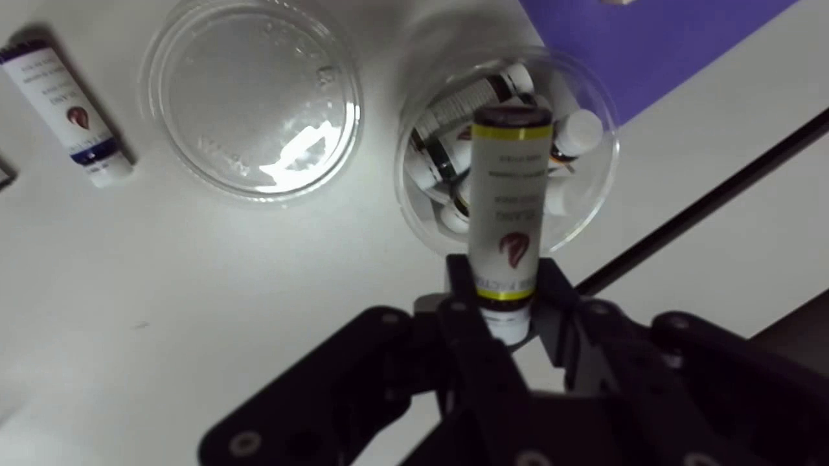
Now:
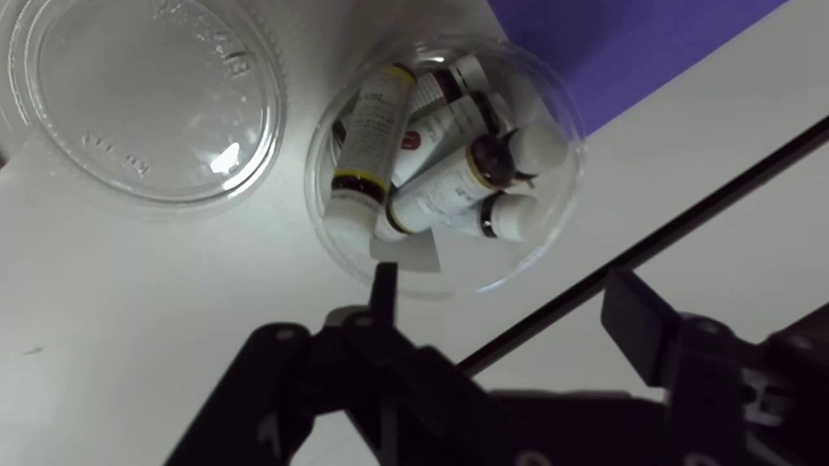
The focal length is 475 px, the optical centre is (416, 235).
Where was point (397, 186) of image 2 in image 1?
[459, 171]
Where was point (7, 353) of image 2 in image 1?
[122, 327]
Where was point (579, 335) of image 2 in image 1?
hidden
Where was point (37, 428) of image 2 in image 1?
[140, 396]
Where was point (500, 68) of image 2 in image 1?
[541, 71]
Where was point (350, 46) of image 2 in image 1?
[417, 58]
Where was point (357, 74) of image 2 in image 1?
[422, 81]
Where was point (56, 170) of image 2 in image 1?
[176, 167]
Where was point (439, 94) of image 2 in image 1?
[493, 96]
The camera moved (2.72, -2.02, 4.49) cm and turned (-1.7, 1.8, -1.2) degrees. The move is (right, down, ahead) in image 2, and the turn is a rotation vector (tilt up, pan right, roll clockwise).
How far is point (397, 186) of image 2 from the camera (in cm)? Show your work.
In image 1: (459, 171)
Lens distortion: small
Corrected for the turn = (459, 171) rotated by (1.7, -1.8, 1.2) degrees = (446, 158)
Disparity in x = 446 − 397 = 49 px
Pixels from centre = 446 − 416 = 30 px
Depth = (focal length × move right − pixels from centre × move ahead) ÷ disparity = (475 × 2.72 − 30 × 4.49) ÷ 49 = (1292 − 134.7) ÷ 49 = 1157.3 ÷ 49 = 23.6 cm
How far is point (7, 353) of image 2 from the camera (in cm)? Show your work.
In image 1: (122, 327)
Lens distortion: small
Corrected for the turn = (122, 327) rotated by (1.7, -1.8, 1.2) degrees = (101, 308)
Disparity in x = 101 − 7 = 94 px
Pixels from centre = 101 − 416 = -315 px
Depth = (focal length × move right − pixels from centre × move ahead) ÷ disparity = (475 × 2.72 − (-315) × 4.49) ÷ 94 = (1292 − (-1414.35)) ÷ 94 = 2706.35 ÷ 94 = 28.8 cm
